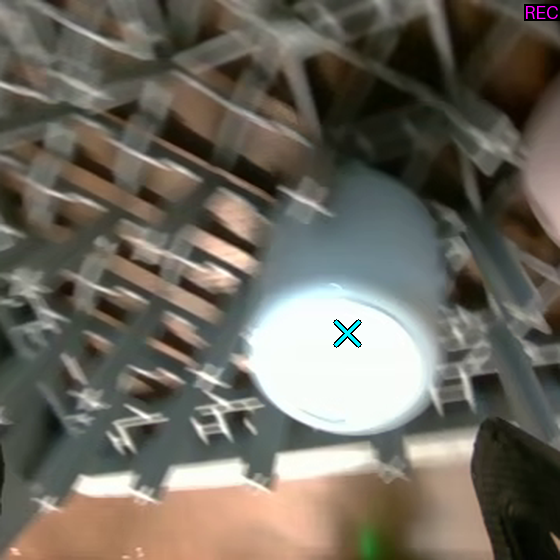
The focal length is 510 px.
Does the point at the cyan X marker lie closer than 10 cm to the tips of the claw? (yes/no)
Yes
